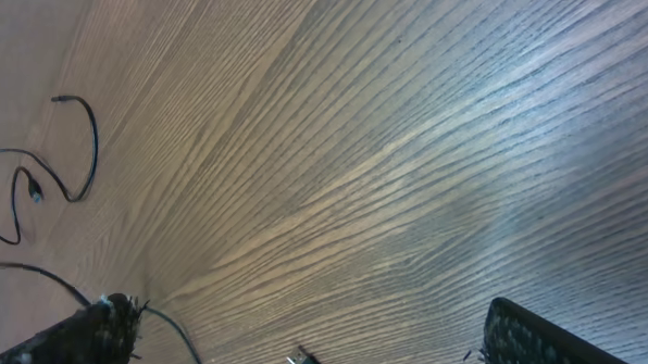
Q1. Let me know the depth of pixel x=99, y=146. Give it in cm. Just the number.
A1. 45.4

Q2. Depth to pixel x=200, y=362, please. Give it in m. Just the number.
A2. 0.379

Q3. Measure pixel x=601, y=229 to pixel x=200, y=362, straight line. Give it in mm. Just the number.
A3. 382

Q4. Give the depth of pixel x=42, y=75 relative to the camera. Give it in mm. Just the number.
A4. 526

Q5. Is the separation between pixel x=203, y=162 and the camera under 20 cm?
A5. Nope.

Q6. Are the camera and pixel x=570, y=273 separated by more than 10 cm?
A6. Yep.

